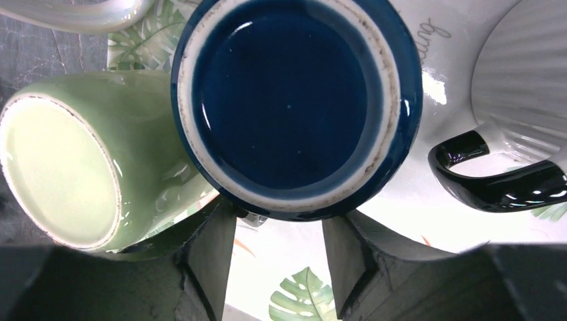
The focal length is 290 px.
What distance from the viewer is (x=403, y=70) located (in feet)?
0.259

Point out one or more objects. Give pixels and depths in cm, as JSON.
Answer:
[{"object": "leaf-print tray", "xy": [294, 267], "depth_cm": 20.9}, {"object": "pale green mug", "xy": [73, 174], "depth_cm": 12.1}, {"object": "dark blue mug", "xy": [294, 100], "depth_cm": 9.1}, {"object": "white ribbed mug", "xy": [521, 87], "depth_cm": 10.3}]

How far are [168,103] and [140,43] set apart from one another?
0.271 ft

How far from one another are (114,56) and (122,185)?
12.4 cm

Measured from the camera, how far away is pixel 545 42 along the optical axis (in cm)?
9.8

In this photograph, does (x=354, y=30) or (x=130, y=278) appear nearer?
(x=130, y=278)

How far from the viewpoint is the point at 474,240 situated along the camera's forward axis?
16.8cm

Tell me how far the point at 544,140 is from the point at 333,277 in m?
0.086

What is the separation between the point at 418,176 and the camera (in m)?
0.165

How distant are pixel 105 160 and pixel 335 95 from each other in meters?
0.090

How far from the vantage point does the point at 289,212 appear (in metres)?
0.098

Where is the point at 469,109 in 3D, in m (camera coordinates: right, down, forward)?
(0.096, -0.027, 0.148)

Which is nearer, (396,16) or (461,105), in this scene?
(396,16)

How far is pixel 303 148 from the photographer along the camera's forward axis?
9.3cm

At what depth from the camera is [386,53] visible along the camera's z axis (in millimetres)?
78

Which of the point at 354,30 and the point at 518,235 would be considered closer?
the point at 354,30

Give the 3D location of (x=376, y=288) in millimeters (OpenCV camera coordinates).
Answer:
(20, 28, 63)

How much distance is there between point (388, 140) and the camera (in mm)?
83
